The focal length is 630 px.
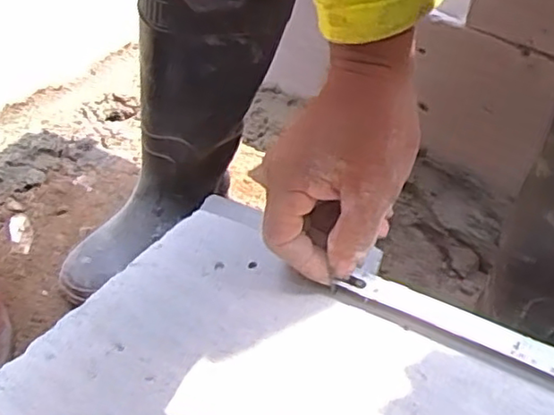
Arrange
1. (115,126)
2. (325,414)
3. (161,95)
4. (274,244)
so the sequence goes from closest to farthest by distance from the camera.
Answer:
(325,414) < (274,244) < (161,95) < (115,126)

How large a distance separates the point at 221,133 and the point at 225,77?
7.3 centimetres

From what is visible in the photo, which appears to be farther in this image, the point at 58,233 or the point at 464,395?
the point at 58,233

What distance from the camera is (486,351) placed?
34.1cm

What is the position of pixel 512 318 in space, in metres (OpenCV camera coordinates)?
(0.200, 0.095, 0.563)

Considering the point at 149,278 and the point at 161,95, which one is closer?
the point at 149,278

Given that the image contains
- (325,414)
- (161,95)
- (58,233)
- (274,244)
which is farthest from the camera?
(58,233)

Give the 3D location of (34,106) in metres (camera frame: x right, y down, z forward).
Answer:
(-0.358, -0.149, 0.904)

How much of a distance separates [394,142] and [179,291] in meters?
0.159

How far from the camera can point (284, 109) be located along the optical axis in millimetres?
930

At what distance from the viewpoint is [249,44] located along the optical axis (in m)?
0.566

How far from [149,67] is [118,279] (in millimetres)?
249

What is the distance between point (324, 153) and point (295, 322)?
0.100 m

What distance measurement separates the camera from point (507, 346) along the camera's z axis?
0.334 metres

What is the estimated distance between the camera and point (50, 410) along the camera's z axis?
12.80 inches

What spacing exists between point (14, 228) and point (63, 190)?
9.8cm

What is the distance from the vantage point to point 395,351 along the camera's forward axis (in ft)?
1.128

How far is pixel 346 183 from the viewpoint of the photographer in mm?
338

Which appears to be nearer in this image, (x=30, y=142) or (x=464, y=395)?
(x=464, y=395)

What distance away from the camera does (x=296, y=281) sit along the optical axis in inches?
15.41

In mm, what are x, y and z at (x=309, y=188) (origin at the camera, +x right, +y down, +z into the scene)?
(17, -10, 339)

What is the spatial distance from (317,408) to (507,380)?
0.312 ft

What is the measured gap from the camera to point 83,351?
0.356m
